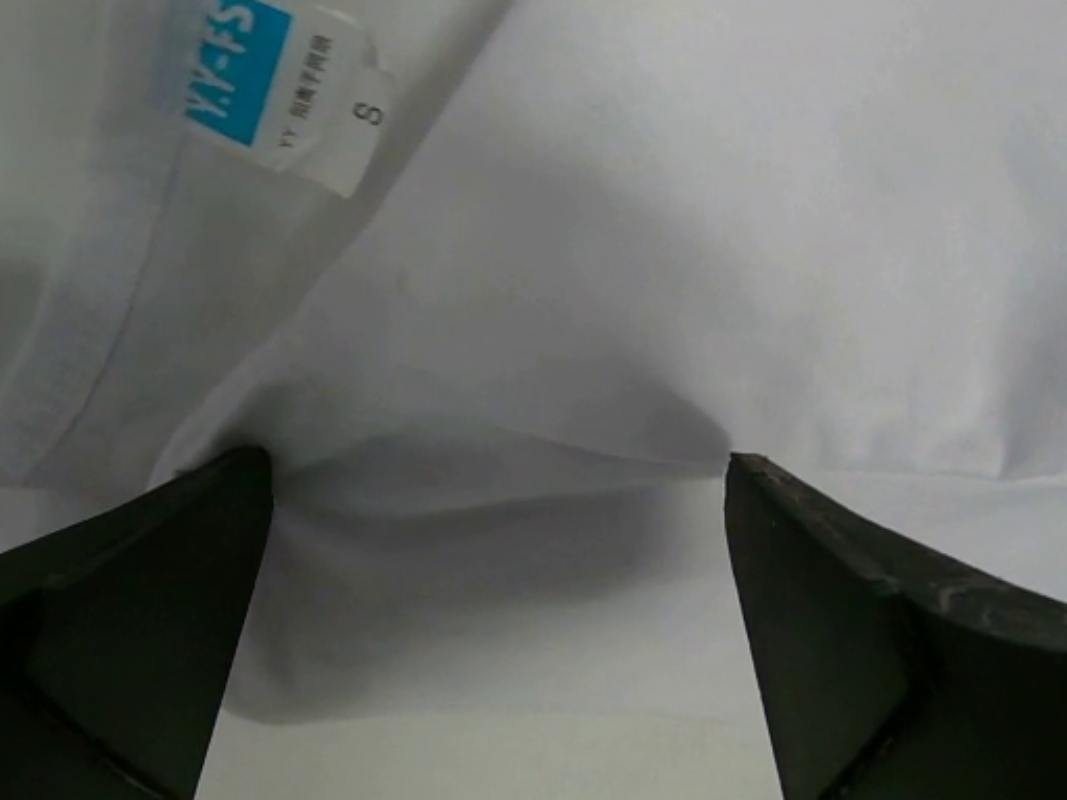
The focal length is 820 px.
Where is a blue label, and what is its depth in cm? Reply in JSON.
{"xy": [243, 36], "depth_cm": 11.7}
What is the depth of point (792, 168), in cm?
14.2
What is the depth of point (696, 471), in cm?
17.2
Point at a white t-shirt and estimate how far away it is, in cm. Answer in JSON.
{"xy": [811, 172], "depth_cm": 14.3}
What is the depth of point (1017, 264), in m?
0.16
